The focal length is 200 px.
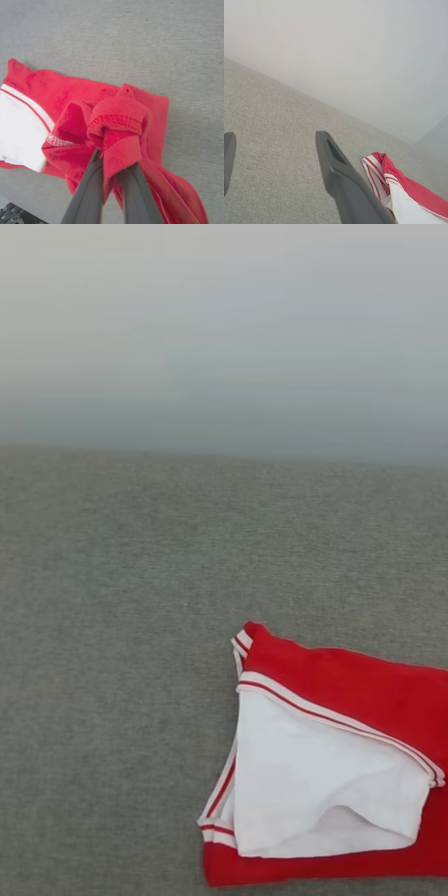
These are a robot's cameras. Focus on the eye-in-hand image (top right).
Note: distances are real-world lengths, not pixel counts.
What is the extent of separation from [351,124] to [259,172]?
288 mm

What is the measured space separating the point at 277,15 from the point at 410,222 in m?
0.60

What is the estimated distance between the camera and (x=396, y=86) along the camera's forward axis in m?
0.80

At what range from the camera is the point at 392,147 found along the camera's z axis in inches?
20.36

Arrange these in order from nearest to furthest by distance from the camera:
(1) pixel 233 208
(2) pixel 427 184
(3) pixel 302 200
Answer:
1. (1) pixel 233 208
2. (3) pixel 302 200
3. (2) pixel 427 184

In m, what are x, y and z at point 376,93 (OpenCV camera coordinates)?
(0.141, -0.069, 0.799)

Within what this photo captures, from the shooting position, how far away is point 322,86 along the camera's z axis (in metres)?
0.75

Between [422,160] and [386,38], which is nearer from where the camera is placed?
[422,160]

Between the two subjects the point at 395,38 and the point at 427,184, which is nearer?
the point at 427,184

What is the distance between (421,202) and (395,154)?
147mm

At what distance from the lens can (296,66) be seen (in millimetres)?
691

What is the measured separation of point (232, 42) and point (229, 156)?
653 mm

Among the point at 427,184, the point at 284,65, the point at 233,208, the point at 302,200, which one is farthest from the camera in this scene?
the point at 284,65

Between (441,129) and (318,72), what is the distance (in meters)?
0.57

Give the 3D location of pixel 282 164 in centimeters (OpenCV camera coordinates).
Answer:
(-7.1, 7.2, 26.5)

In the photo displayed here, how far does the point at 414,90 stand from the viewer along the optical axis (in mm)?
820

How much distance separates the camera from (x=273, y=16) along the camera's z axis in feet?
1.96

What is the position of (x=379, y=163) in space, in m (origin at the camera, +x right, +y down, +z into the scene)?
(0.071, 0.087, 0.367)

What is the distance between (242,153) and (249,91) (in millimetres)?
158

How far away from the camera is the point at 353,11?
639 mm

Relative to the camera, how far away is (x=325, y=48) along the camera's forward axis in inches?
26.76

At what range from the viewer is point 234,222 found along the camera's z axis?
0.18 m

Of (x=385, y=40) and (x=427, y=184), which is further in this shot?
(x=385, y=40)
